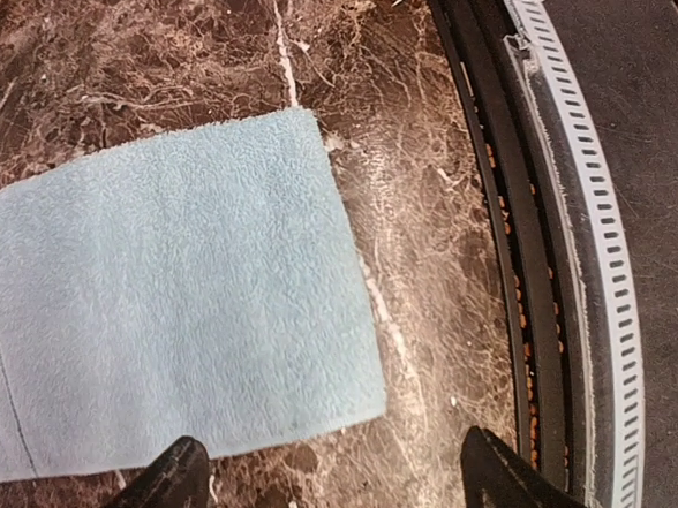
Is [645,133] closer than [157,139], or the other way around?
[157,139]

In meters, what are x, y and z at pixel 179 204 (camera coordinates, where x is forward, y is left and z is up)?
(0.186, 0.080, 0.025)

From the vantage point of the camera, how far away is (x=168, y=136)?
0.192 metres

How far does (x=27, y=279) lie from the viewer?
16.7 centimetres

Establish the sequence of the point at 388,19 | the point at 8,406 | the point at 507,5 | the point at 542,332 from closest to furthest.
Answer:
the point at 8,406 → the point at 542,332 → the point at 388,19 → the point at 507,5

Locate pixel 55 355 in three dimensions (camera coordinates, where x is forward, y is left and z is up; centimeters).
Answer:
(16.1, 14.4, -5.3)

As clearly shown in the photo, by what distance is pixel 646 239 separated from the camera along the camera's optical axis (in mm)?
254

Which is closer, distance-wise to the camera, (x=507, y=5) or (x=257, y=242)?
(x=257, y=242)

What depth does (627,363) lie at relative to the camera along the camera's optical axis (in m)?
0.231

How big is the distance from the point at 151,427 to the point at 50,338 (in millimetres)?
71

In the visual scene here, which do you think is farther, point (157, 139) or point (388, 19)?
point (388, 19)

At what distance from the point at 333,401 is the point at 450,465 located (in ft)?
0.267

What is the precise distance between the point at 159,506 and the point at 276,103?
8.35 inches

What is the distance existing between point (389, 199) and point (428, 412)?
0.398 ft

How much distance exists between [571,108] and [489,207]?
5.09 inches

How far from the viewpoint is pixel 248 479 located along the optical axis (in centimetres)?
17.9

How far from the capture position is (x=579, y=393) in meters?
0.221

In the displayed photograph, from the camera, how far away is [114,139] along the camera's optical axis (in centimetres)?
19.9

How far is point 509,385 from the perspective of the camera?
8.42 inches

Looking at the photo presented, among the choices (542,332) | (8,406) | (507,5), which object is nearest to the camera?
(8,406)

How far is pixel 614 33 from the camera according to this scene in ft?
1.003

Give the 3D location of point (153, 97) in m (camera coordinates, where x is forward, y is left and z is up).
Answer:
(0.208, 0.111, 0.094)

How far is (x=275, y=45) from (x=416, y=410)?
0.776 feet
